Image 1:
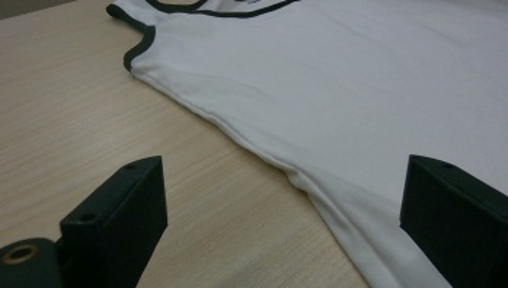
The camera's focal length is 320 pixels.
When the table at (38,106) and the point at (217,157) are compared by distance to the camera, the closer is the point at (217,157).
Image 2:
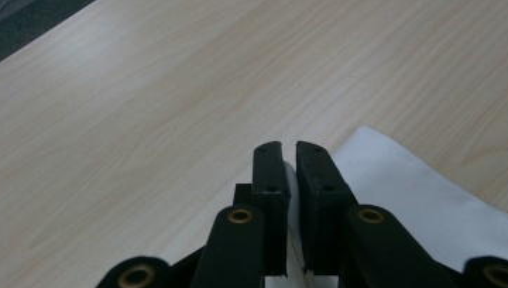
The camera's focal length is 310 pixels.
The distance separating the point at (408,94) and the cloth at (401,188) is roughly 8.1 cm.
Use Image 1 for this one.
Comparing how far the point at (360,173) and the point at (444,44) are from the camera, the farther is the point at (444,44).
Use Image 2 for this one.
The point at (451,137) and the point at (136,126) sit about 24.9 cm from each other.
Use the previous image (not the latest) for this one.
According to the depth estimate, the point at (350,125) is 18.1 cm from the camera.
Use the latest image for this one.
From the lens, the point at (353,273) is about 6.9 cm away.
